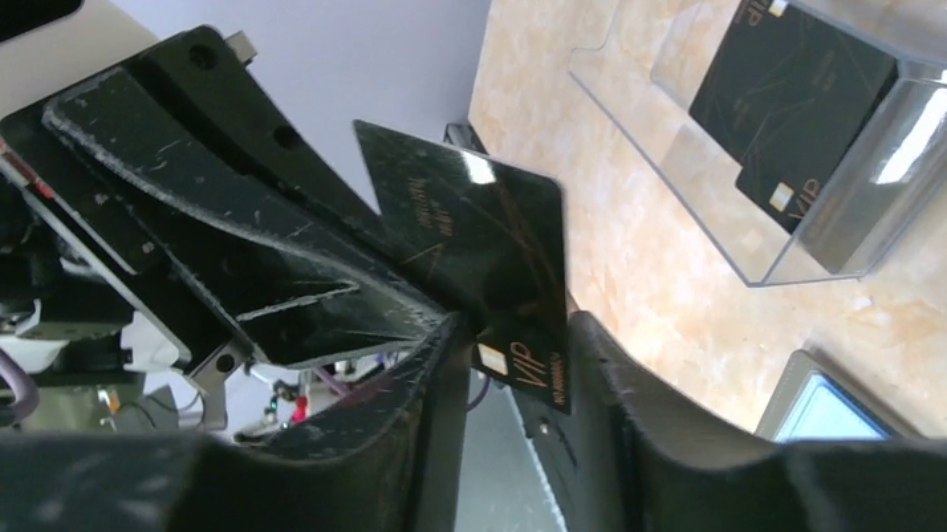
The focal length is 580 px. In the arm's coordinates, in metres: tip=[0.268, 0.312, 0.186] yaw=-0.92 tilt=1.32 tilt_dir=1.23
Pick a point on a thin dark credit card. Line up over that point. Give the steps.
Thin dark credit card: pixel (474, 218)
Spot straight below the gripper: (519, 321)
Gap right in the picture ≈ 0.020 m (as if seen from straight overhead; perspective puts the point's pixel left of the landing spot)
Gap up in the picture ≈ 0.024 m
Picture right, in the arm's axes = (cos(yaw), sin(yaw)) = (cos(-0.92), sin(-0.92)) = (0.606, -0.796)
Picture up, in the arm's axes = (-sin(yaw), cos(yaw)) = (0.796, 0.606)
Move = gap right × picture right + gap up × picture up = 0.020 × (0.606, -0.796) + 0.024 × (0.796, 0.606) = (0.031, -0.001) m
Goal = tip + move = (0.268, 0.312) + (0.031, -0.001) = (0.299, 0.311) m
Length of the move = √(0.031² + (-0.001)²) = 0.031 m
Lined up already (within 0.02 m)? 0.031 ≥ 0.02, so no
